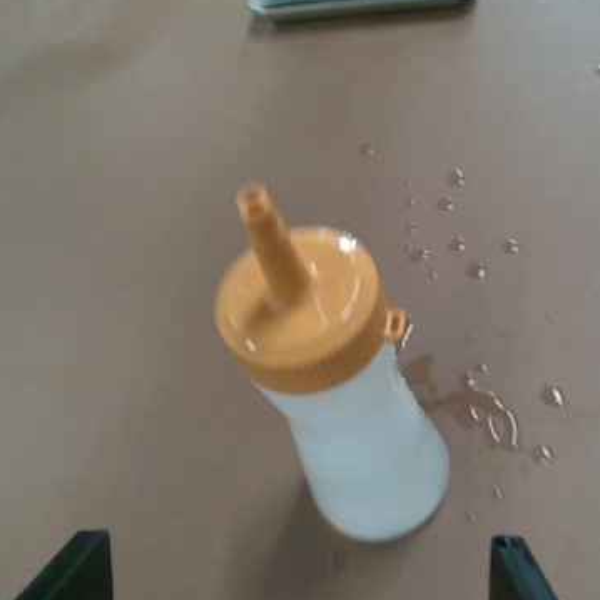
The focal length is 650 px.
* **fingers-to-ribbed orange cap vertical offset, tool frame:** 5 cm up
